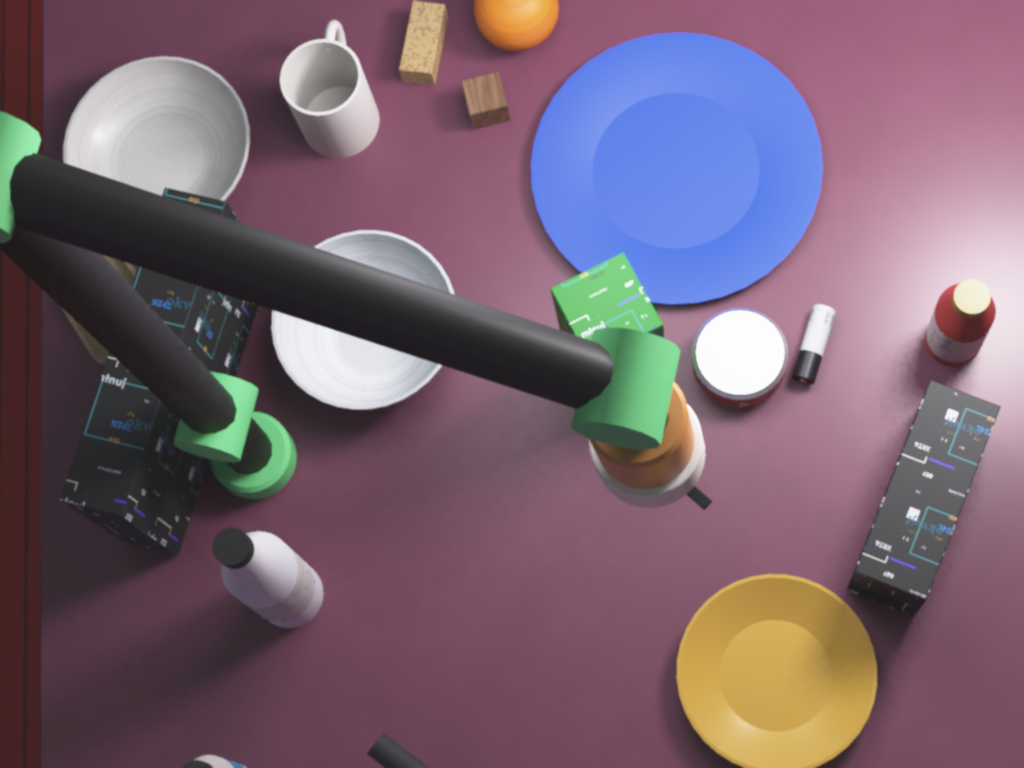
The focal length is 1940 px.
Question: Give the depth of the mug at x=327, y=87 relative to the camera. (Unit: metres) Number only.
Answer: 1.86

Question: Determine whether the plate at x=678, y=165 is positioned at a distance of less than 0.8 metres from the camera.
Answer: No.

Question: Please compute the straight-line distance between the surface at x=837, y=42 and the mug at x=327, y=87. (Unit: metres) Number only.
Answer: 0.49

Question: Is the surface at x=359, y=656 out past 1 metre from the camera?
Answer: Yes.

